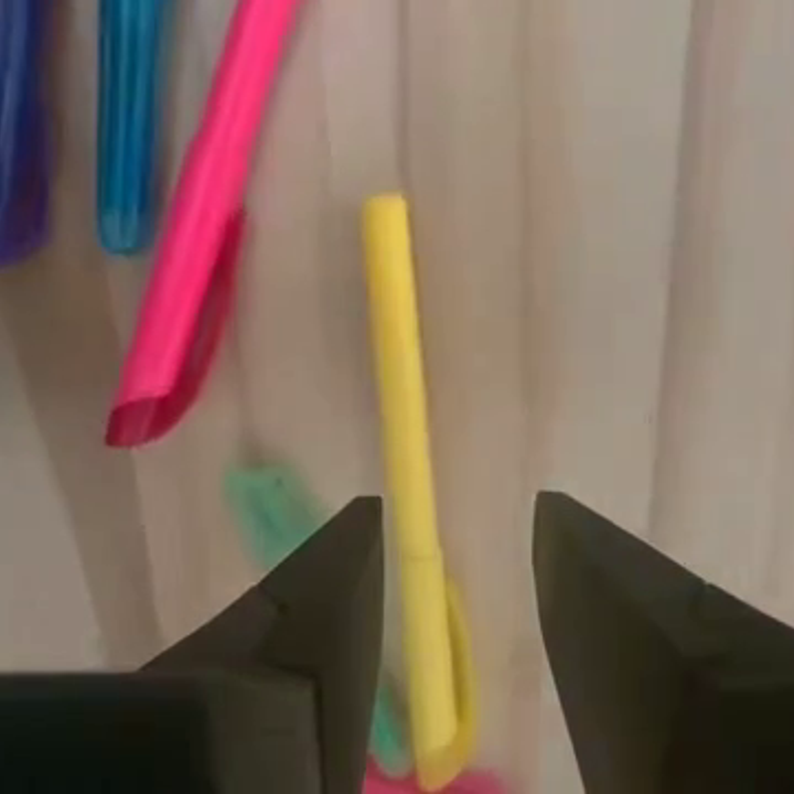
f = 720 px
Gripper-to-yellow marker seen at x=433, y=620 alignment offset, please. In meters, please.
Left 0.002 m, down 0.047 m

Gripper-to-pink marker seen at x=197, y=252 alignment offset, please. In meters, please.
Left 0.049 m, up 0.034 m

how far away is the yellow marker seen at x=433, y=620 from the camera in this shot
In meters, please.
0.161 m

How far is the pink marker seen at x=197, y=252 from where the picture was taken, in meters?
0.138 m

